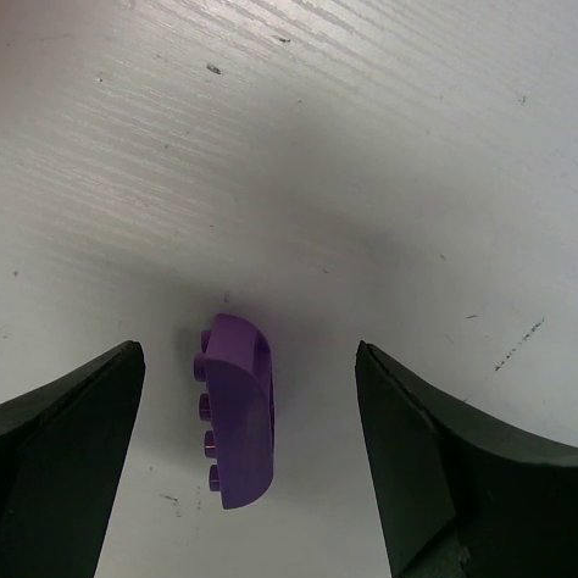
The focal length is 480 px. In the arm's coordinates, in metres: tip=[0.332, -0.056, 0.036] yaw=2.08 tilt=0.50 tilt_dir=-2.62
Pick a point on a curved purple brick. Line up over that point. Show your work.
Curved purple brick: pixel (238, 410)
Where the gripper would land: (249, 345)
Offset right in the image ≈ -0.004 m
Offset up in the image ≈ -0.019 m
Image right, in the arm's axes = (cos(yaw), sin(yaw)) = (cos(2.08), sin(2.08)) = (-0.487, 0.873)
Image up, in the arm's axes = (-sin(yaw), cos(yaw)) = (-0.873, -0.487)
Move = offset right * image right + offset up * image up = -0.004 * (-0.487, 0.873) + (-0.019) * (-0.873, -0.487) = (0.019, 0.006) m
New position = tip + move = (0.332, -0.056) + (0.019, 0.006) = (0.351, -0.050) m
Length of the move = sqrt(0.019^2 + 0.006^2) = 0.01992 m
Lined up before the move (within 0.02 m)? 0.01992 < 0.02, so yes
